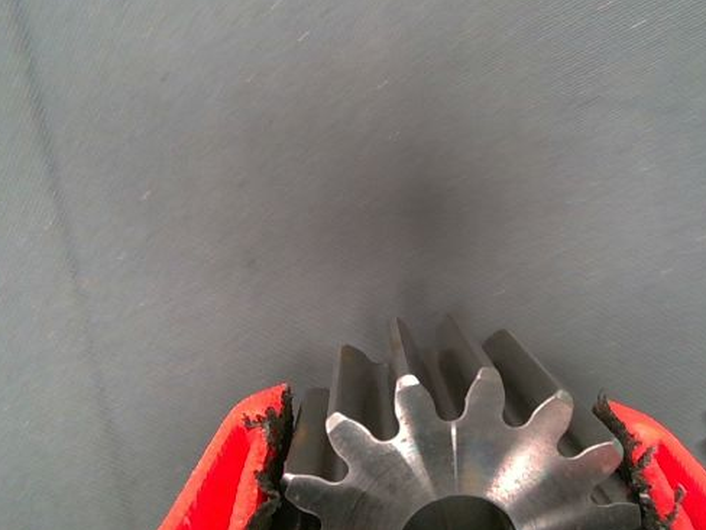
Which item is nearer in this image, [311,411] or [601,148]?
[311,411]

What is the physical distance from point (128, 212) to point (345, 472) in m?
0.086

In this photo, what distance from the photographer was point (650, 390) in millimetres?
139

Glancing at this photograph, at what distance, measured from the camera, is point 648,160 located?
13.1cm

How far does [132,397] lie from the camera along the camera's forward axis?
13.8 cm

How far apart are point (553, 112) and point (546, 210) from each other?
0.023 meters

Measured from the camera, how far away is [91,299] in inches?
5.27

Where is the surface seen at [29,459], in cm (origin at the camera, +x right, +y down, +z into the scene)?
(-7.9, 4.8, 14.1)

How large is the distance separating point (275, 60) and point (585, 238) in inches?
3.26

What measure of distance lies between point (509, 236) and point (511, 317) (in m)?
0.020

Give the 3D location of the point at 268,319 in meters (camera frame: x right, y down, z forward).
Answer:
(-0.020, 0.013, 0.135)

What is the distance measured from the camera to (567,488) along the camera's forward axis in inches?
2.76

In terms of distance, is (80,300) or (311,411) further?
(80,300)

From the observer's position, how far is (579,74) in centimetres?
12.7

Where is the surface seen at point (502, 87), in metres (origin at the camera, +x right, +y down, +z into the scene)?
(0.034, -0.040, 0.128)

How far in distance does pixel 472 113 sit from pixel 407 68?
0.018 metres

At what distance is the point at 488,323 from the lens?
136 mm

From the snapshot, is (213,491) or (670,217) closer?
(213,491)

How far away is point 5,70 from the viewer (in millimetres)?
125

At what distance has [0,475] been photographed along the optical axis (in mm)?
142

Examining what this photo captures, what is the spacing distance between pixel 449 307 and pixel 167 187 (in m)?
0.071
